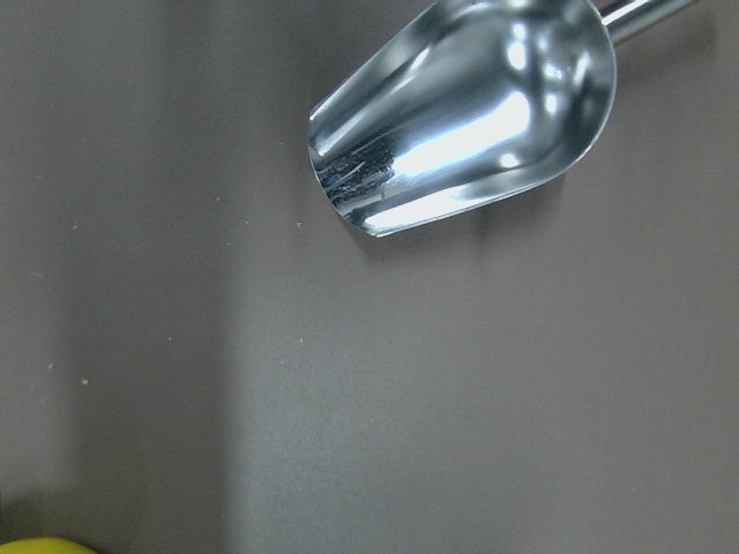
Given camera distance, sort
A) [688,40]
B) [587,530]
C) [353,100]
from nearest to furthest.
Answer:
[353,100] → [688,40] → [587,530]

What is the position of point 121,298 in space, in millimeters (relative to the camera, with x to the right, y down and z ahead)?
(-132, 12, 283)

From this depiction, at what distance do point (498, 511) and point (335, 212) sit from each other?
0.650 ft

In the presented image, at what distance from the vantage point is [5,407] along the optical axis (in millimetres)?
287

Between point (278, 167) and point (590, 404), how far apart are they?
221 millimetres

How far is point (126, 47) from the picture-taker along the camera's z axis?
26.7 centimetres

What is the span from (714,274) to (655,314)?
0.133 ft

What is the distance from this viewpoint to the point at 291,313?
0.952 feet

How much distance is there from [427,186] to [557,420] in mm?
156

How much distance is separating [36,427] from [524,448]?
27.2 centimetres

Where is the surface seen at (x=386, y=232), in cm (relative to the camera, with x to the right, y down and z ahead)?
(0.8, -2.3, 28.1)

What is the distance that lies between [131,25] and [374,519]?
0.30 metres

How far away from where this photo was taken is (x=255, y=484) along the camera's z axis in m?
0.30

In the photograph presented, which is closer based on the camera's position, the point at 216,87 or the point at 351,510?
the point at 216,87

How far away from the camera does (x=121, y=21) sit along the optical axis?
0.871 ft

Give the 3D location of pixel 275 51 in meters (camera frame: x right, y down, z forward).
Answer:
(-0.049, -0.114, 0.272)

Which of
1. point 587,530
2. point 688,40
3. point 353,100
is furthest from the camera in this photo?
point 587,530

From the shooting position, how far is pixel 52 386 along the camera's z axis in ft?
0.94

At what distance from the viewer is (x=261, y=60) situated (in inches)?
10.72

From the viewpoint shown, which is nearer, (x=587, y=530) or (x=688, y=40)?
(x=688, y=40)

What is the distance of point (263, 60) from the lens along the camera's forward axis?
0.893 ft

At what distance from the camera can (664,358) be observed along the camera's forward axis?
30.8 centimetres
